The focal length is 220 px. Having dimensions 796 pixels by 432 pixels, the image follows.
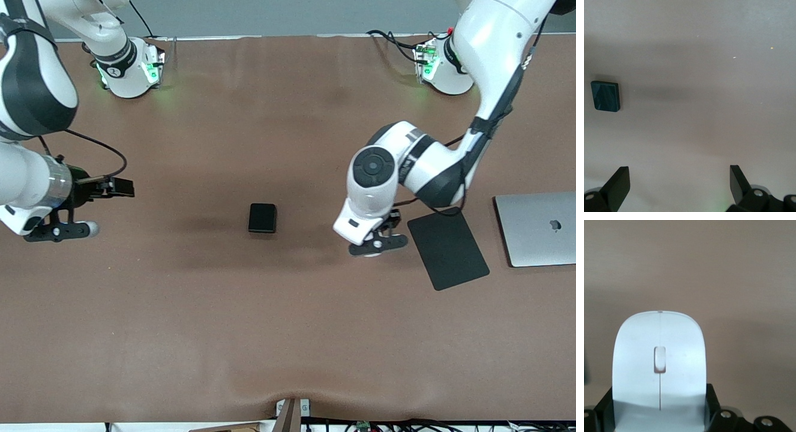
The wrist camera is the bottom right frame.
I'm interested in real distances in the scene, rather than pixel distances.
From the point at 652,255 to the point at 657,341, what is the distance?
16.7cm

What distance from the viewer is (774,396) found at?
0.897ft

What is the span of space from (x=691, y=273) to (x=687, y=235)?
4.5cm

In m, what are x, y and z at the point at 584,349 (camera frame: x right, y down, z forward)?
(-0.147, 0.033, 0.290)

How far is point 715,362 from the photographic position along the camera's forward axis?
0.900 feet

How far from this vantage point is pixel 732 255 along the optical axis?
25.3 centimetres

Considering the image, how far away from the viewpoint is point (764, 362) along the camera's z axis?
268 mm

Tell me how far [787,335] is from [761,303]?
4.9 centimetres

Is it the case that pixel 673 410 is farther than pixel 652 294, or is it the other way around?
pixel 652 294

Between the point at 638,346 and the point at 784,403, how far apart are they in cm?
22.3

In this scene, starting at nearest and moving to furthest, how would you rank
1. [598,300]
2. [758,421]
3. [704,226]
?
1. [758,421]
2. [704,226]
3. [598,300]

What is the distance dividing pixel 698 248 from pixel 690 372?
0.175 metres

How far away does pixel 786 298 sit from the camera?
0.255m

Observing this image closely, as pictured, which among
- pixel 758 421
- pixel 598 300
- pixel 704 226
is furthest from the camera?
pixel 598 300

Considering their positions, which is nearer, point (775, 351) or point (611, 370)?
point (775, 351)

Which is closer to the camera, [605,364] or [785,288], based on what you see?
[785,288]

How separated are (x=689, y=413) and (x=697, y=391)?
0.047 feet

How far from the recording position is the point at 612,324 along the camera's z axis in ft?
0.919

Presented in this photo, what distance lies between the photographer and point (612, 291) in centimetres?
27.4

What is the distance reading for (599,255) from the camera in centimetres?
26.8

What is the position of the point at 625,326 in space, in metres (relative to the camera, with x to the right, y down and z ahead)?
(-0.039, 0.000, 0.127)

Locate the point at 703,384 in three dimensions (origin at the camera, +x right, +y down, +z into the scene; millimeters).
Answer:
(8, 35, 131)

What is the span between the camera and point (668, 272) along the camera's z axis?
0.263 metres
